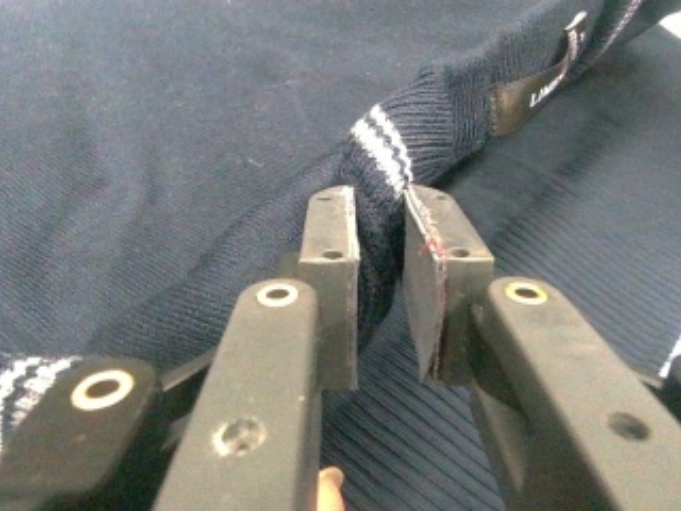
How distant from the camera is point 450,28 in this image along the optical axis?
257 millimetres

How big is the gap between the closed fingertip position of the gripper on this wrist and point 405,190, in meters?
0.021

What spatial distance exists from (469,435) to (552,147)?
14.5 cm

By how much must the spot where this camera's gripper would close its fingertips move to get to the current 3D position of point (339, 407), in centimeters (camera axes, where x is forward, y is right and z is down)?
(2.4, -0.8, 4.8)

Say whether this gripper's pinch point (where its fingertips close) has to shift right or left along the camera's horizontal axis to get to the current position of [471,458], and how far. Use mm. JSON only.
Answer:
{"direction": "right", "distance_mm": 28}

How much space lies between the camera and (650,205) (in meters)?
0.193

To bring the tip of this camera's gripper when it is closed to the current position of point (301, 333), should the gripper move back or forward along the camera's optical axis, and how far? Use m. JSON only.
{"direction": "back", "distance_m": 0.039}

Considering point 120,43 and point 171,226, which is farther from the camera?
point 120,43

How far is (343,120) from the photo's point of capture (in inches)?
8.25

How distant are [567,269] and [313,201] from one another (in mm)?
111

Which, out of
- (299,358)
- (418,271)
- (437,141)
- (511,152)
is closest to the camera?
(299,358)

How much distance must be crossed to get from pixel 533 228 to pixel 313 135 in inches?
3.97

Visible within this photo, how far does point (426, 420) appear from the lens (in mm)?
128

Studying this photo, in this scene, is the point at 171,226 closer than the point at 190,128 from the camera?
Yes

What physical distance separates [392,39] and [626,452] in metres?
0.245

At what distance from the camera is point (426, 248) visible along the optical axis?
94mm

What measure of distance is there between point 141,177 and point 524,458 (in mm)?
175

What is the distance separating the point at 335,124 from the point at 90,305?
0.123 meters

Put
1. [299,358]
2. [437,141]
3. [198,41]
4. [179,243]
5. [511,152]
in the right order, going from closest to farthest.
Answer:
1. [299,358]
2. [437,141]
3. [179,243]
4. [511,152]
5. [198,41]

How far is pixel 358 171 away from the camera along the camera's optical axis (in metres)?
0.127

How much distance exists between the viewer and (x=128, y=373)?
0.213 feet

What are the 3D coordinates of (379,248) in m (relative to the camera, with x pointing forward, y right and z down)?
(0.118, 0.010, -0.002)

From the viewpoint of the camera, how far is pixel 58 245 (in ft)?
0.556

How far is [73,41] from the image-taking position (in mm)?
242

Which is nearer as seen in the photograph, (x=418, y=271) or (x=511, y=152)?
(x=418, y=271)

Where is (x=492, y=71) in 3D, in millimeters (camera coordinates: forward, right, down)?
(160, 53, -65)

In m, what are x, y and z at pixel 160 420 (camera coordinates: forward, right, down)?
(0.065, -0.025, 0.023)
